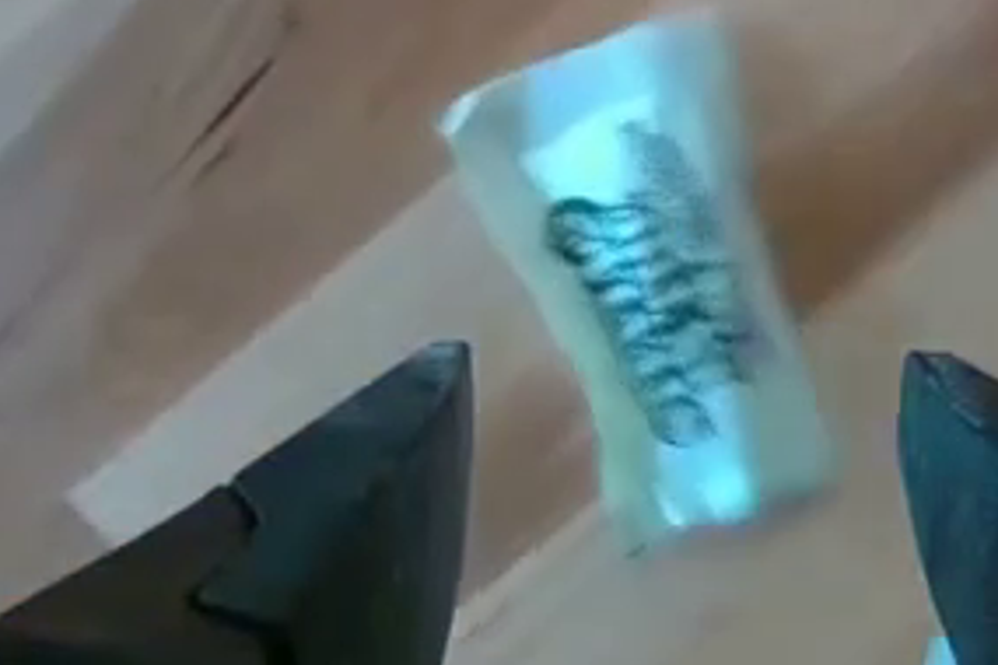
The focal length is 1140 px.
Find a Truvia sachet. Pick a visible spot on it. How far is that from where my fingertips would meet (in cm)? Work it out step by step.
Where the fingertips would meet: at (704, 410), depth ≈ 11.0 cm
Truvia sachet: at (597, 138), depth ≈ 13.6 cm
Forward = object depth − fingertip depth = 13.6 − 11.0 = 2.6 cm
Right of the fingertips ≈ -1.0 cm
Down from the fingertips ≈ -2.8 cm
Straight-line distance = √(forward² + right² + down²) = √(2.6² + (-1.0)² + (-2.8)²) = 3.9 cm
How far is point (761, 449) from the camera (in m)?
0.147
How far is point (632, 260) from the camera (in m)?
0.137
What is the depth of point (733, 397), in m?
0.145
